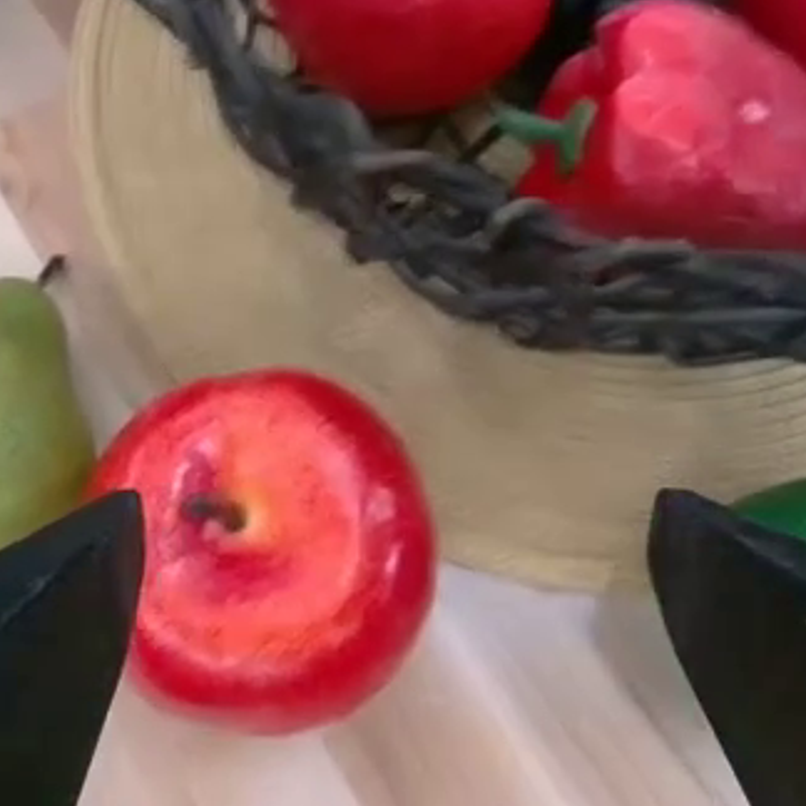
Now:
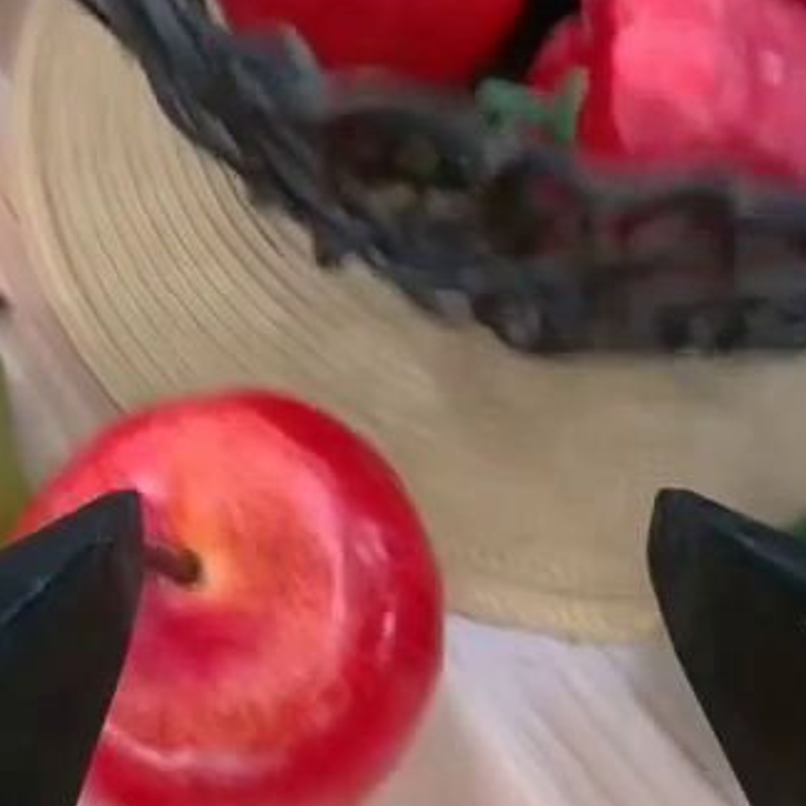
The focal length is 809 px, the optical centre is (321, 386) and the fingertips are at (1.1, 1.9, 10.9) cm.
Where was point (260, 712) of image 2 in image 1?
[289, 630]
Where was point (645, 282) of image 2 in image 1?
[619, 309]
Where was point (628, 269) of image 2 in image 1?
[605, 301]
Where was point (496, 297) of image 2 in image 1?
[501, 309]
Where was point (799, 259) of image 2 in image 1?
[741, 306]
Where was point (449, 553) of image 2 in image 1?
[442, 511]
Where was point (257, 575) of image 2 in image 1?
[290, 525]
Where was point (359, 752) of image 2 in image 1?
[363, 667]
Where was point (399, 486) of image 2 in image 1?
[406, 457]
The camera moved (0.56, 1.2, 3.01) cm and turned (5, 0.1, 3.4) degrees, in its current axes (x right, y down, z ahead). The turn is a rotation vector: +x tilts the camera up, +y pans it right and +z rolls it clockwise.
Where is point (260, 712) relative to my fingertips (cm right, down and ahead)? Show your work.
In image 1: (289, 630)
Lens distortion: small
With the camera's turn undone = (289, 630) rotated by (-5, -0.1, -3.4) degrees = (304, 711)
Shift in x = 304 - 260 = 44 px
Pixels from centre = 304 - 321 = -17 px
Depth = (focal length × move right - pixels from centre × move ahead) / shift = (809 × 0.56 - (-17) × 3.01) / 44 = (453.04 - (-51.17)) / 44 = 504.21 / 44 = 11.5 cm
Right of the camera = (x - centre x) × depth / focal length = (260 - 321) × 11.5 / 809 = -0.9 cm
Down from the camera = (y - centre y) × depth / focal length = (712 - 386) × 11.5 / 809 = 4.6 cm
From the fingertips = (right, down, depth) - fingertips = (-0.9, 4.6, 11.5) - (1.1, 1.9, 10.9) = (-2.0, 2.7, 0.6) cm
Between the fingers? no
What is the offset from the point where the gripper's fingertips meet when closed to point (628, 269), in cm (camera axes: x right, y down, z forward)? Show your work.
In image 1: (605, 301)
Lens distortion: small
With the camera's turn undone = (605, 301) rotated by (-5, -0.1, -3.4) degrees = (598, 355)
Shift in y = 355 - 269 = 86 px
Pixels from centre = 355 - 386 = -31 px
Depth = (focal length × move down - pixels from centre × move ahead) / shift = (809 × 1.2 - (-31) × 3.01) / 86 = (970.8 - (-93.31)) / 86 = 1064.11 / 86 = 12.4 cm
Right of the camera = (x - centre x) × depth / focal length = (628 - 321) × 12.4 / 809 = 4.7 cm
Down from the camera = (y - centre y) × depth / focal length = (269 - 386) × 12.4 / 809 = -1.8 cm
From the fingertips = (right, down, depth) - fingertips = (4.7, -1.8, 12.4) - (1.1, 1.9, 10.9) = (3.6, -3.7, 1.5) cm
Between the fingers? no
